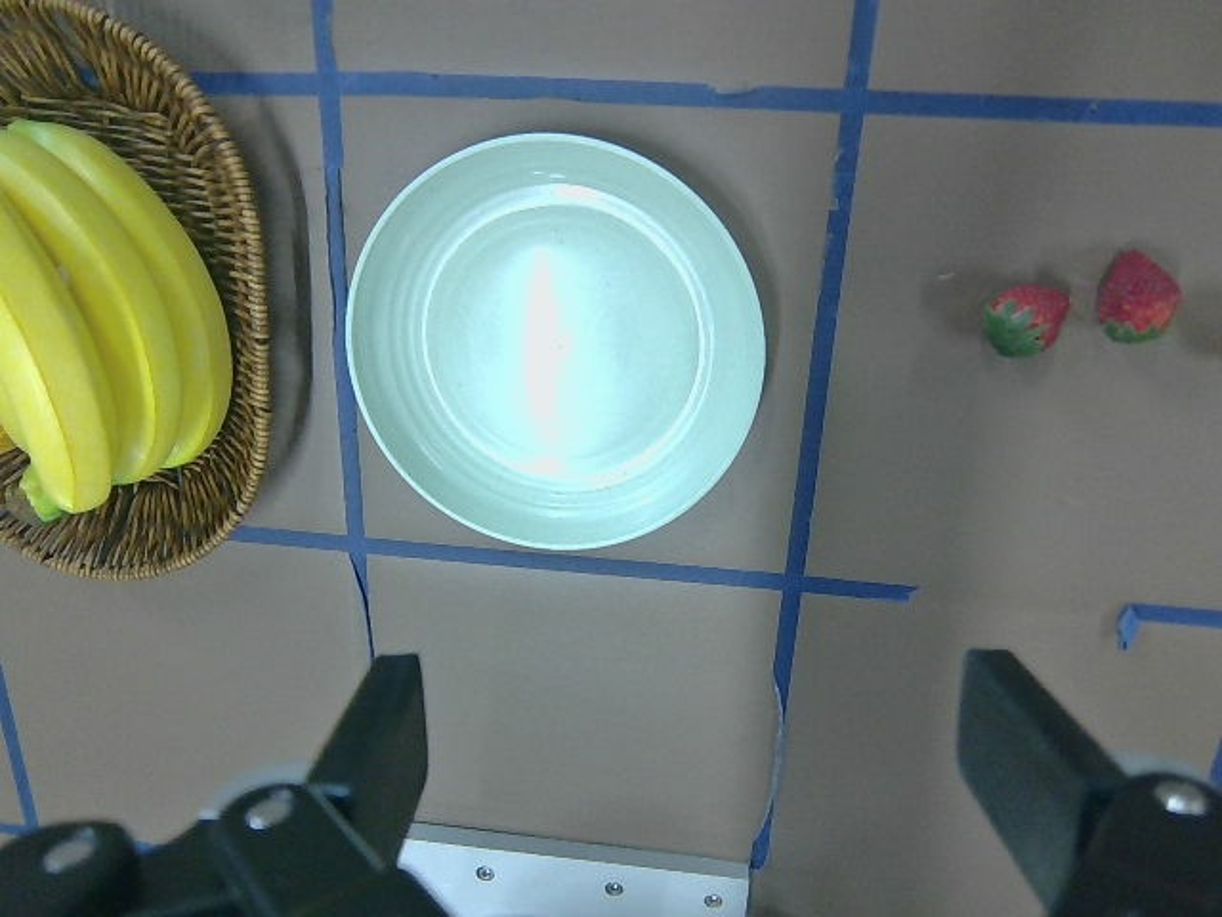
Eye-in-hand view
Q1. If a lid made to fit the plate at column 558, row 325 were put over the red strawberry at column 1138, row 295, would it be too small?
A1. no

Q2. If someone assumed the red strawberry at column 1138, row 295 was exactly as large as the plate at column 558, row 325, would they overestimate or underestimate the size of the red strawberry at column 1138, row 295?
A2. overestimate

